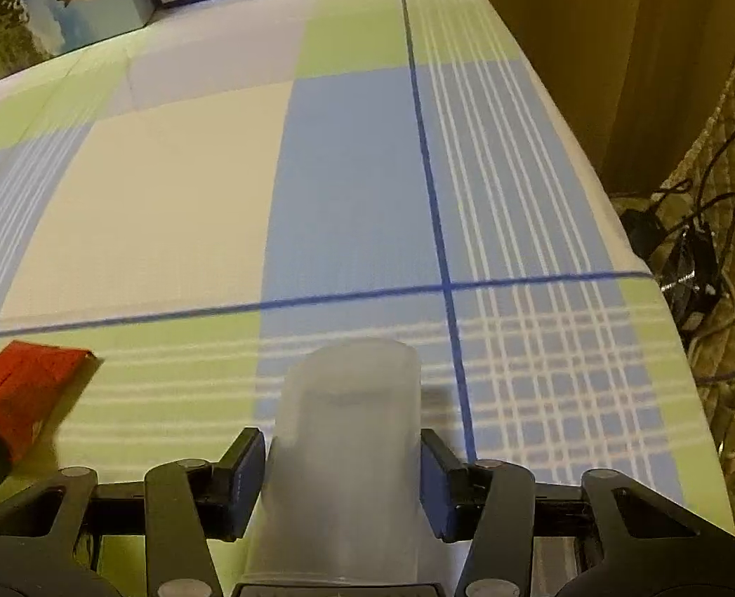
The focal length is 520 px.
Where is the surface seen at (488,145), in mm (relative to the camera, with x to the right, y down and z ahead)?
(63, -78, 258)

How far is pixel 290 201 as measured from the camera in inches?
9.73

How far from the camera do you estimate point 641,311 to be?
0.20 metres

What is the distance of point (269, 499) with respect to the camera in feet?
0.39

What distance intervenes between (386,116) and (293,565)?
0.24 m

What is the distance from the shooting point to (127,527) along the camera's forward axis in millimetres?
84

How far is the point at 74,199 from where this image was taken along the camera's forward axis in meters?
0.27

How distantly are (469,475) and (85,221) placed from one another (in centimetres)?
24.8

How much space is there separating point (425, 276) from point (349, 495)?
0.12 metres

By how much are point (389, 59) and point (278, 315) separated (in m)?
0.20

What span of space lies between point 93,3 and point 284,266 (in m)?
0.37

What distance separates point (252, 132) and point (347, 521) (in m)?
0.23

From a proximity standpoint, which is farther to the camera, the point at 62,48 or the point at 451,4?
the point at 62,48

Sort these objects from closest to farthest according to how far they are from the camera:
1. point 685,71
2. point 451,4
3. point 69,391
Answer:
point 69,391 < point 451,4 < point 685,71

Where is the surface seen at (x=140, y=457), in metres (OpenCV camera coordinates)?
(-0.084, 0.059, 0.177)

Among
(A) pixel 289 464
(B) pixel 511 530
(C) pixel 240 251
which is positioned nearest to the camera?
(B) pixel 511 530

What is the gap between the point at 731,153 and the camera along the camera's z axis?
549mm

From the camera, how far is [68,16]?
381 millimetres

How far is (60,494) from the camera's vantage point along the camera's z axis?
0.248 ft

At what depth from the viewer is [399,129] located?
27.2 centimetres

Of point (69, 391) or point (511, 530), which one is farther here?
point (69, 391)

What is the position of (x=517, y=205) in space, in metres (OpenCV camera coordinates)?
(0.069, -0.043, 0.232)

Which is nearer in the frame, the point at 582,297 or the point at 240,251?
the point at 582,297
